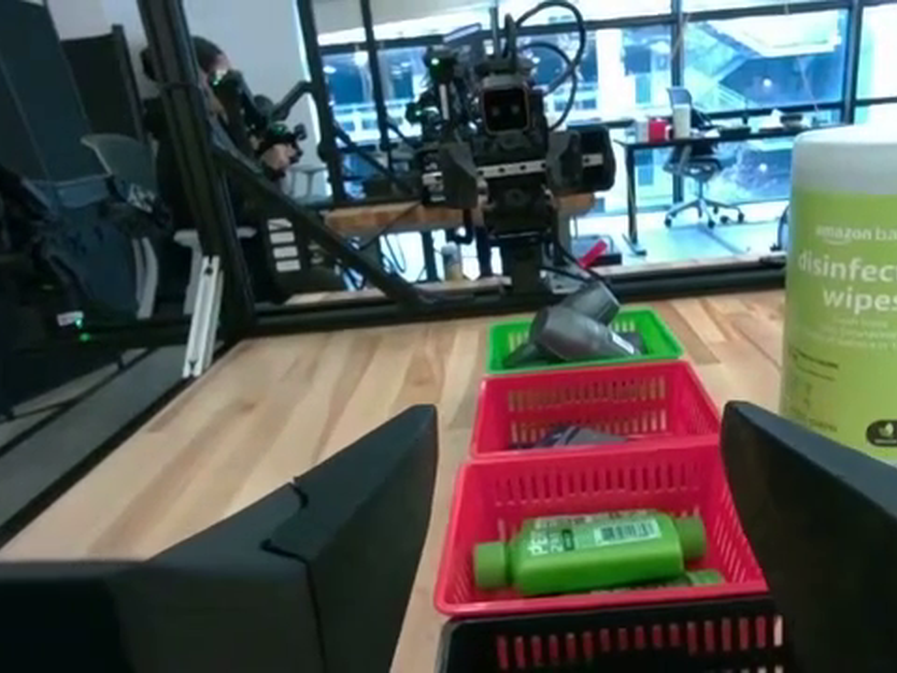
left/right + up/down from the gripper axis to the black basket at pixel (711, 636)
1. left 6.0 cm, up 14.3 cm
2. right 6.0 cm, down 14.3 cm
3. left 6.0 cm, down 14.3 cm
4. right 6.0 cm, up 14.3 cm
2. right 6.0 cm, down 14.3 cm
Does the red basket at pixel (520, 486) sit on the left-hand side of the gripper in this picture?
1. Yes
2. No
1. Yes
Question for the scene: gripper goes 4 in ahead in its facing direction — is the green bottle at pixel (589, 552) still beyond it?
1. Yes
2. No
1. Yes
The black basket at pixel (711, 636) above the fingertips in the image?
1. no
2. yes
1. no
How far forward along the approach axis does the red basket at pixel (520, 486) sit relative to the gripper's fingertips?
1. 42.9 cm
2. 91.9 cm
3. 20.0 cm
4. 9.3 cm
3. 20.0 cm
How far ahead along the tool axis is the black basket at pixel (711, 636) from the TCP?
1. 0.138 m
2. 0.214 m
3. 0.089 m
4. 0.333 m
3. 0.089 m
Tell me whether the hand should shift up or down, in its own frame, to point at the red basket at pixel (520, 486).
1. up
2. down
2. down
